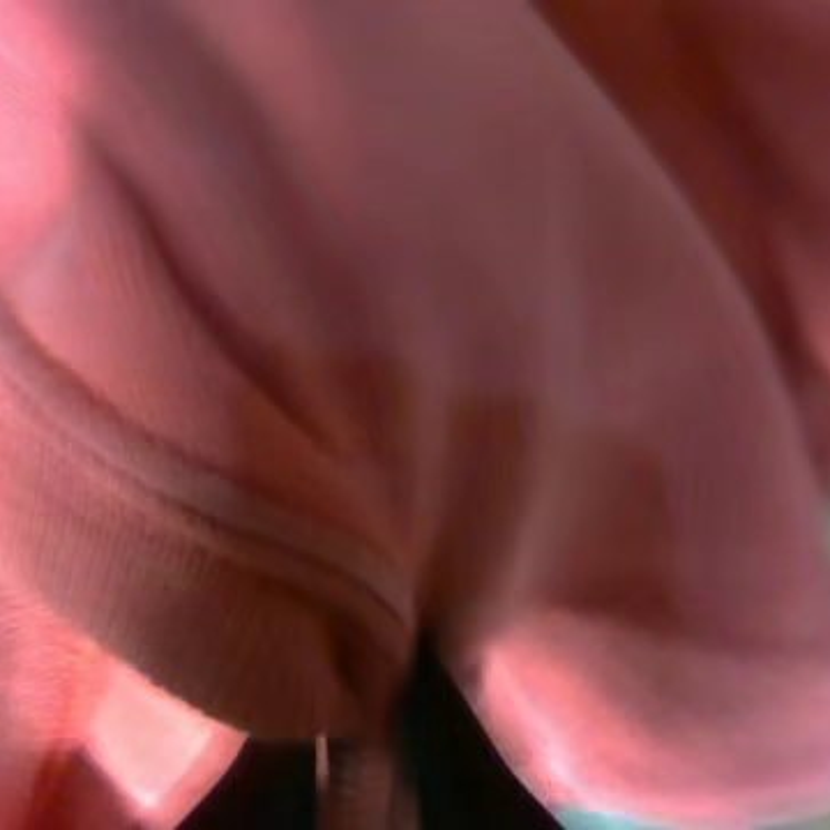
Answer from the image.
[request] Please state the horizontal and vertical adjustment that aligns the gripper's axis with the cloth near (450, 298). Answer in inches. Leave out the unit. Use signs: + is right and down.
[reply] [0.6, -1.5]
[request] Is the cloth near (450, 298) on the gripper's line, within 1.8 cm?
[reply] Nope
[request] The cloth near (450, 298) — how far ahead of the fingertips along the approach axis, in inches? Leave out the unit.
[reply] 1.6
